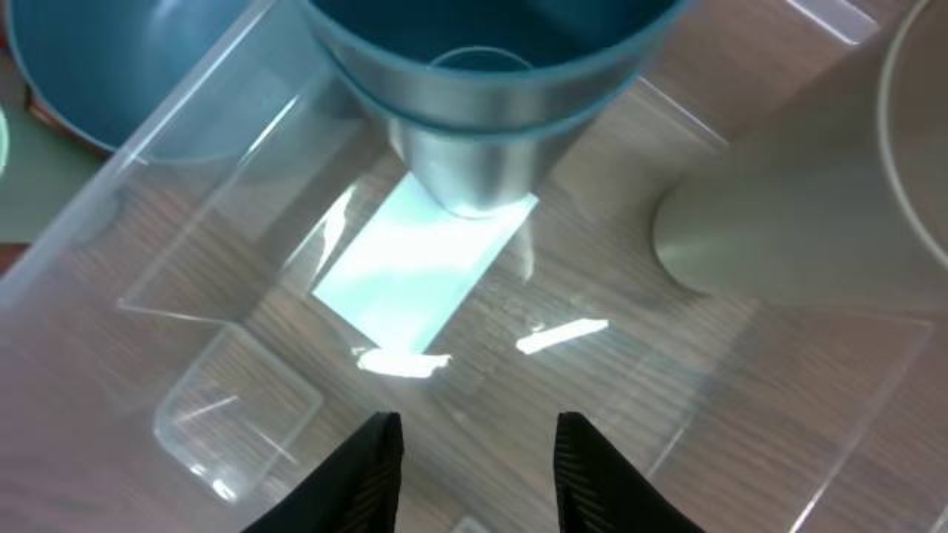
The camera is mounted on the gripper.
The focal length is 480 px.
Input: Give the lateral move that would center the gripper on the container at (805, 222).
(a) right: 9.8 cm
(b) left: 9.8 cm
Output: a
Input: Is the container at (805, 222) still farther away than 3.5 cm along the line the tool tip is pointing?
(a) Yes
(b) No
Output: a
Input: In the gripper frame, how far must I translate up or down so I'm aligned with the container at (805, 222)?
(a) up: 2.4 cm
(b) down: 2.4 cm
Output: a
